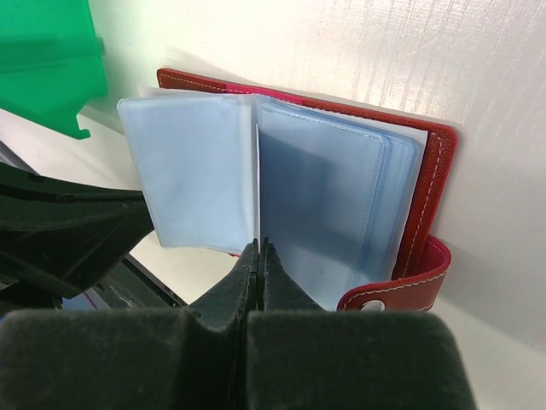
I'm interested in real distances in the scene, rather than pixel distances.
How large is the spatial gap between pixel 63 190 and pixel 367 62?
0.176 metres

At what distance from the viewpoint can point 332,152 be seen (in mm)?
133

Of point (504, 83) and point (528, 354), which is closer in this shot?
point (504, 83)

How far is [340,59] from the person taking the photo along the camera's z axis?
12.1 cm

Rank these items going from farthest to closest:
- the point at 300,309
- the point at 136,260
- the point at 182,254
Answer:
the point at 136,260
the point at 182,254
the point at 300,309

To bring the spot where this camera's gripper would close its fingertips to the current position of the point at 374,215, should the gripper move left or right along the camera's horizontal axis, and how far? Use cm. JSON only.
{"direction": "right", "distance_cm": 4.5}

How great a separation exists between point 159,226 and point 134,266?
0.645ft

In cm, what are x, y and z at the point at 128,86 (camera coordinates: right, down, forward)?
(-9.6, -7.9, 21.7)

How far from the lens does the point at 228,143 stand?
160mm

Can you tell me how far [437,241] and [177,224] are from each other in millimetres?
136

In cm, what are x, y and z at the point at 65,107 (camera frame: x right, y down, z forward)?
(-13.6, -6.5, 21.5)

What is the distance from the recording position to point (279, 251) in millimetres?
177

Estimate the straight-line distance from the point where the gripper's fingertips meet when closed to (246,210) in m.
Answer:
0.033

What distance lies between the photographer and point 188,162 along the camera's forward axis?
17.0cm

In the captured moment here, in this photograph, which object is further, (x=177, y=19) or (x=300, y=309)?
(x=177, y=19)

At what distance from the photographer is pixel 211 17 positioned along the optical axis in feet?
0.497

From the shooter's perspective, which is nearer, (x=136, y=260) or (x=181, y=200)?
(x=181, y=200)

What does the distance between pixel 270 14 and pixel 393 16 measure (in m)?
0.051

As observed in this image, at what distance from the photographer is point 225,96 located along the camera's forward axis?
149mm

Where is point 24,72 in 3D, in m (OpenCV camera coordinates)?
(-0.141, -0.076, 0.186)

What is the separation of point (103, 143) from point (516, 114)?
27.9 cm

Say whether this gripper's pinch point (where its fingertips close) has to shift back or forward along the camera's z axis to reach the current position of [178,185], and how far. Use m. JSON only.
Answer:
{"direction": "forward", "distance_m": 0.029}

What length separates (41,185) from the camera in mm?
184

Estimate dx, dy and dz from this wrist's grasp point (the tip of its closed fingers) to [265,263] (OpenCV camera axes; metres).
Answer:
(0.003, 0.000, -0.033)

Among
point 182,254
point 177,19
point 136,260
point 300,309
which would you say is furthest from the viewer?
point 136,260

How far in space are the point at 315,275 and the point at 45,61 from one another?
7.69 inches

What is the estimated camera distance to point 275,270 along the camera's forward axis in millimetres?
109
